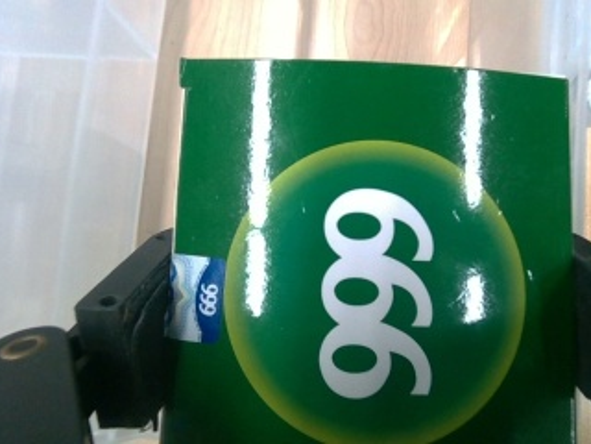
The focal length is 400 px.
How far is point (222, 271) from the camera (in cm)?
7.4
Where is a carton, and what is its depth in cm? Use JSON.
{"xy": [370, 258], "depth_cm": 7.3}
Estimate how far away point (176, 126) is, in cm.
22.5
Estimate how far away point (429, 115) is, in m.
0.074
